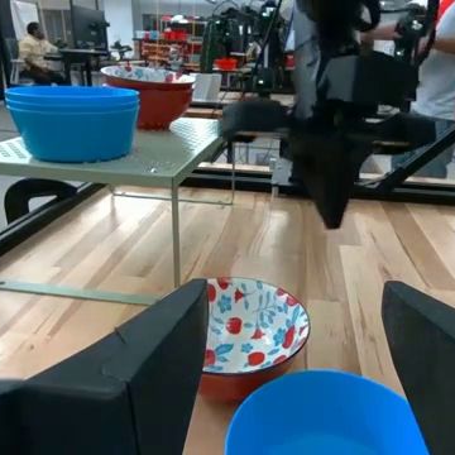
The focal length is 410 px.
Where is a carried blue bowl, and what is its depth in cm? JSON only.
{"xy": [81, 99], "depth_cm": 34.9}
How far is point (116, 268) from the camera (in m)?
0.484
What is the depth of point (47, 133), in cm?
35.4
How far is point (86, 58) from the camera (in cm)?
333.2
